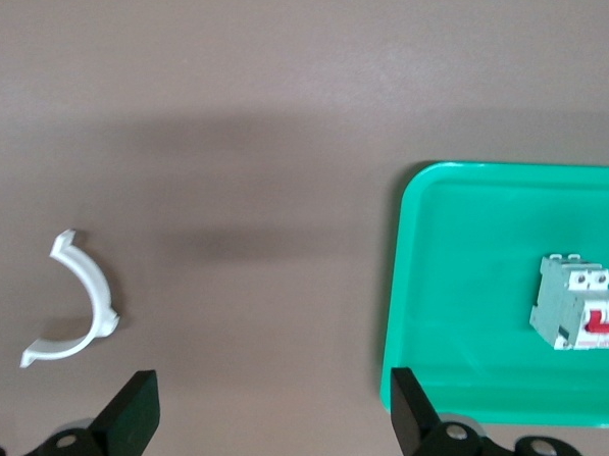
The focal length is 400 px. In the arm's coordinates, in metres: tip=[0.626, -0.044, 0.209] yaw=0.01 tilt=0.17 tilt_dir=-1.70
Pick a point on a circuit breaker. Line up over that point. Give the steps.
Circuit breaker: pixel (576, 315)
Going straight down, the gripper lands at: (291, 230)
Gap right in the image: about 0.240 m
Gap up in the image: about -0.059 m
Image right, in the arm's axes = (cos(yaw), sin(yaw)) = (cos(0.01), sin(0.01)) = (1.000, 0.010)
Image up, in the arm's axes = (-sin(yaw), cos(yaw)) = (-0.010, 1.000)
Move = gap right * image right + gap up * image up = 0.240 * (1.000, 0.010) + (-0.059) * (-0.010, 1.000) = (0.241, -0.057) m
New position = tip + move = (0.626, -0.044) + (0.241, -0.057) = (0.867, -0.101) m
Distance to move = sqrt(0.241^2 + (-0.057)^2) = 0.248 m
Lined up to begin with (within 0.02 m)? 0.248 >= 0.02, so no
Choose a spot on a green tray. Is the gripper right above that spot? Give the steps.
Green tray: pixel (420, 292)
Going straight down, the gripper lands at: (291, 230)
Gap right in the image: about 0.125 m
Gap up in the image: about -0.064 m
Image right, in the arm's axes = (cos(yaw), sin(yaw)) = (cos(0.01), sin(0.01)) = (1.000, 0.010)
Image up, in the arm's axes = (-sin(yaw), cos(yaw)) = (-0.010, 1.000)
Move = gap right * image right + gap up * image up = 0.125 * (1.000, 0.010) + (-0.064) * (-0.010, 1.000) = (0.126, -0.063) m
New position = tip + move = (0.626, -0.044) + (0.126, -0.063) = (0.752, -0.107) m
Distance to move = sqrt(0.126^2 + (-0.063)^2) = 0.141 m
Lined up (within 0.02 m)? 0.141 >= 0.02, so no
